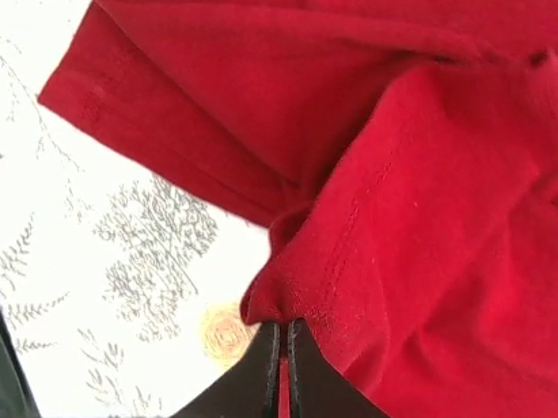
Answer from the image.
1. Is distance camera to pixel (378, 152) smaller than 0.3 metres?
yes
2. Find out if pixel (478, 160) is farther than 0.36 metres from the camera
no
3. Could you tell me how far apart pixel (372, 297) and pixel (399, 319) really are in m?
0.028
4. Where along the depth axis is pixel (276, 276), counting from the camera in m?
0.153
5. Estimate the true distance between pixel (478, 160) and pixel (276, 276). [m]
0.111
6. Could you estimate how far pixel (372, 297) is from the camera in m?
0.207
